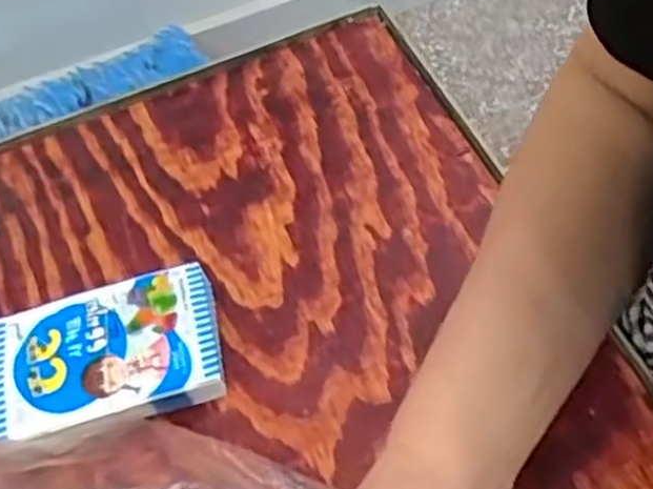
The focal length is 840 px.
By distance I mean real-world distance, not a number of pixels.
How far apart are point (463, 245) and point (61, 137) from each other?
26.1 centimetres

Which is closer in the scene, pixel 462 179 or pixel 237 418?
pixel 237 418

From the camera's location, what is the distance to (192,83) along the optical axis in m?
0.55

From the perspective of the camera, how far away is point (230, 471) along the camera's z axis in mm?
367

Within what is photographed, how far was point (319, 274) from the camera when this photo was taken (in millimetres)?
462

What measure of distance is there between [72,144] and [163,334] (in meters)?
0.17

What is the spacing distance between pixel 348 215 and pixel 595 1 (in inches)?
7.74

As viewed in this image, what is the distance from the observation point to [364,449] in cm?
40.6

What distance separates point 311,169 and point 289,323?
0.10 meters

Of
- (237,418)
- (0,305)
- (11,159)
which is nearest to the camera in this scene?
(237,418)

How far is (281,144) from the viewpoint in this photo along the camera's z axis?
0.52 m

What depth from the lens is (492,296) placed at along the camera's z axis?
31.7cm

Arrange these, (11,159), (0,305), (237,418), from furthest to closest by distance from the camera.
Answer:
(11,159), (0,305), (237,418)

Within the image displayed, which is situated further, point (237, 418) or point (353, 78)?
point (353, 78)

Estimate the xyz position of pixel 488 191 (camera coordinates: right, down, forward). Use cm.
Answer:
(9.3, -3.0, 47.7)

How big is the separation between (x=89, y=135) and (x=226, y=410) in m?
0.21

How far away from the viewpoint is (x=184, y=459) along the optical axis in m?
0.37

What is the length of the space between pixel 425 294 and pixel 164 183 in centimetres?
17.6

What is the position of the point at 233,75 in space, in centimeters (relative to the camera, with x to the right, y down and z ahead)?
(-6.1, -11.2, 55.3)

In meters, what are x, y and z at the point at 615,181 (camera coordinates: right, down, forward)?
(0.120, -0.026, 0.341)

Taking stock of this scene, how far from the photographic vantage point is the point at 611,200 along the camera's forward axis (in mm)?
342

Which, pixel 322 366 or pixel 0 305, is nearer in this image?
pixel 322 366

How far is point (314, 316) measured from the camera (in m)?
0.45
